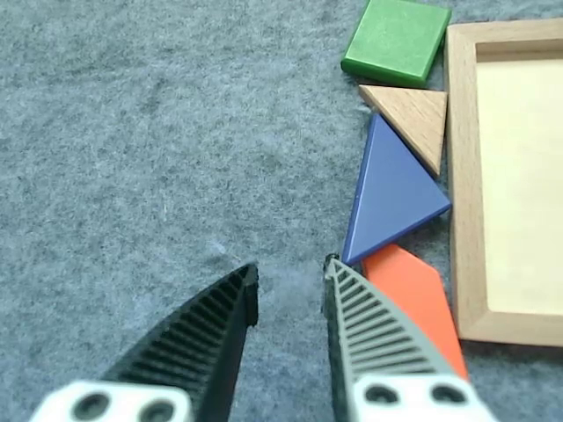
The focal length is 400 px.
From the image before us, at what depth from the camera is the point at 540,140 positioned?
147mm

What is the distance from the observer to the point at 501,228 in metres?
0.143

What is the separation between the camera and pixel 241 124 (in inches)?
6.85

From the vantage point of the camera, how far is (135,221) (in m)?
0.174

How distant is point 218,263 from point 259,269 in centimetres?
1.7

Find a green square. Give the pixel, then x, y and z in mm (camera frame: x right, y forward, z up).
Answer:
(397, 40), at (47, 161, 70)

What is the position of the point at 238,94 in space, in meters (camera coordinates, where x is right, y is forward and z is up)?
(-0.019, 0.178, 0.053)

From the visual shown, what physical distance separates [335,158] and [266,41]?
0.220 ft

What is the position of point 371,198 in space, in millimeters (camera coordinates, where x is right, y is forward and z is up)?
(32, 142, 5)

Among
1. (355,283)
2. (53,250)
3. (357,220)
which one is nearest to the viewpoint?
(355,283)

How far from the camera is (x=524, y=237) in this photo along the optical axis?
0.462 ft

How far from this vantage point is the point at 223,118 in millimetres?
177

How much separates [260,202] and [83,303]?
87 millimetres

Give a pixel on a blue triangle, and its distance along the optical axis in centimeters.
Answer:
(391, 193), 14.3 centimeters

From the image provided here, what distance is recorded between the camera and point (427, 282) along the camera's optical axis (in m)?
0.137

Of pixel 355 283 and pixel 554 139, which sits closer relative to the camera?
pixel 355 283

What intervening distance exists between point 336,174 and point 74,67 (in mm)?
147

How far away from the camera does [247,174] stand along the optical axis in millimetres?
168

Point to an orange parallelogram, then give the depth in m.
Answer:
(414, 294), 0.136 m

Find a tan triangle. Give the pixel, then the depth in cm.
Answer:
(414, 120), 15.2 cm

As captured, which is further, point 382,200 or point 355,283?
point 382,200
